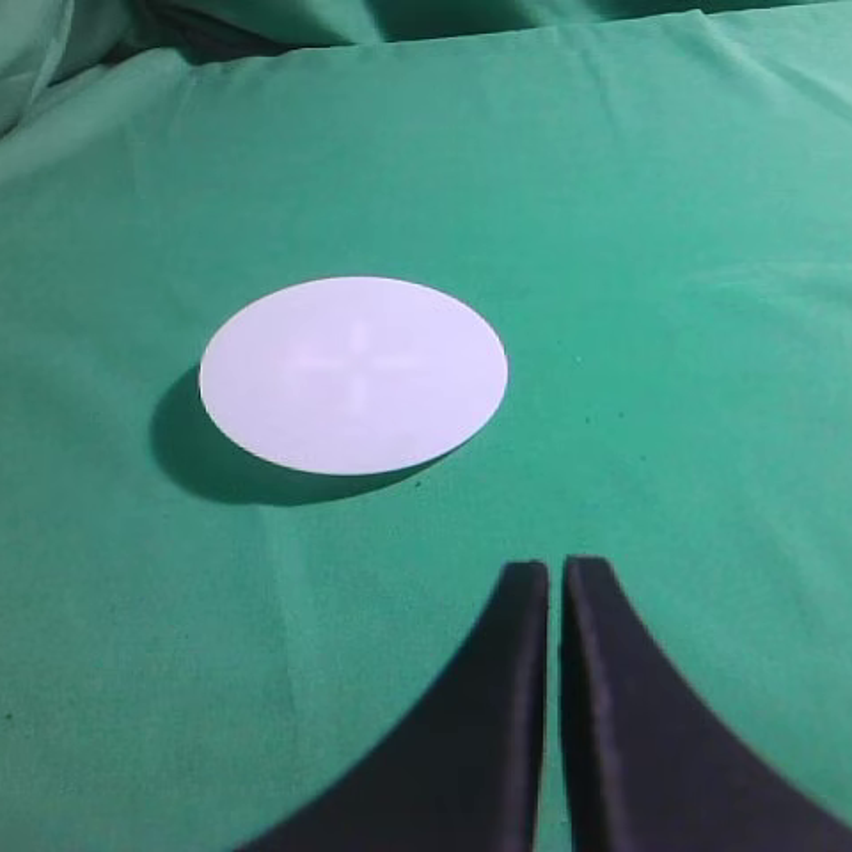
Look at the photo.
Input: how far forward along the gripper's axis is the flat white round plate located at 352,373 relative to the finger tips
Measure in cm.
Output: 22.4 centimeters.
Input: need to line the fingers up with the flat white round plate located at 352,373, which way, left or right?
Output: Left.
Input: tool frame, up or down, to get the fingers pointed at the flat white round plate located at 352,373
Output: Down.
